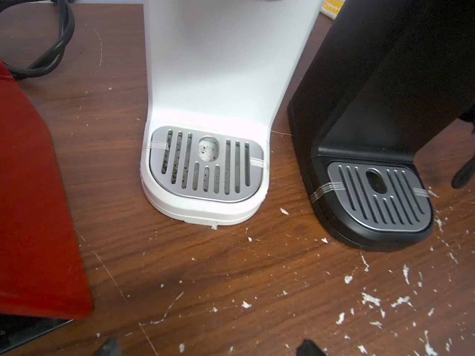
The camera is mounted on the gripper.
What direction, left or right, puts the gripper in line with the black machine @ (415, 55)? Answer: right
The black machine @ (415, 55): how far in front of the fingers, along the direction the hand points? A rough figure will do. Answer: 13 cm
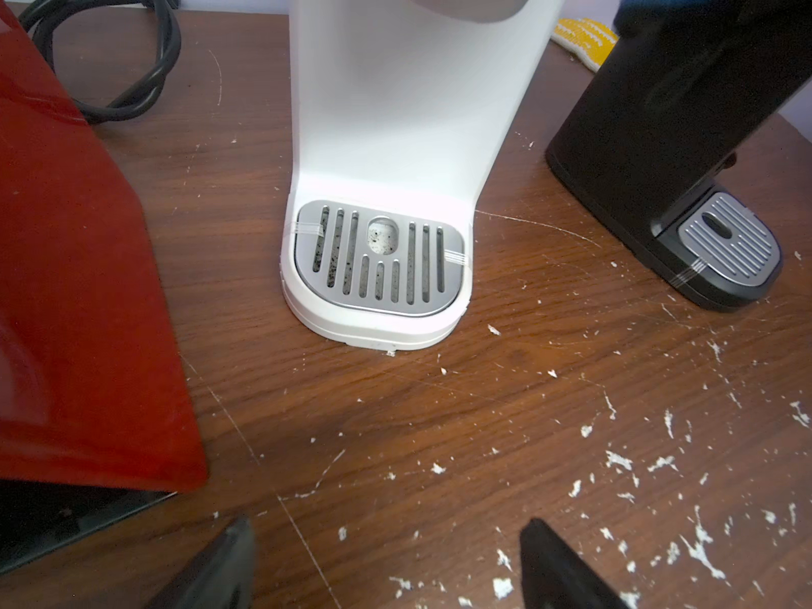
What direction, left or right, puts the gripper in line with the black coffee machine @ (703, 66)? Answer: right
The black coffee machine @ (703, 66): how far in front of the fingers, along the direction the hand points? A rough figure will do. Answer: 20 cm
